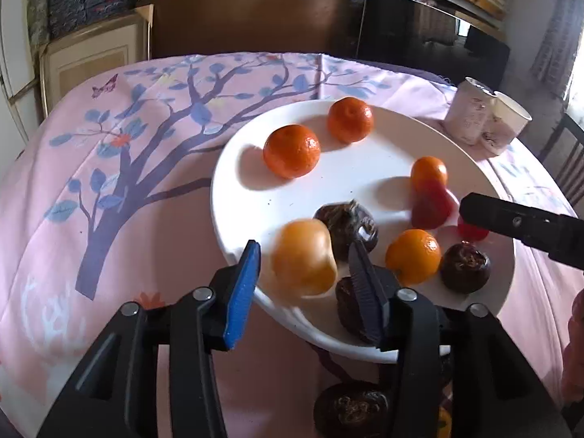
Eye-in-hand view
Query: Would the dark brown fruit at pixel (464, 269) need a longer hook than the paper cup to pull it in to the camera?
Result: No
Query: Sweeping a sheet leftward across the whole view, which ends up covered last: the paper cup or the orange at pixel (292, 150)?
Result: The orange
Query: Suppose the paper cup is pushed on its right side, camera view. Does it slide toward the orange at pixel (292, 150)?
Result: Yes
Query: To tow the red fruit at pixel (469, 233) closer to the centre of the photo, which side of it should the rope be tied to, left or right?
Result: Left
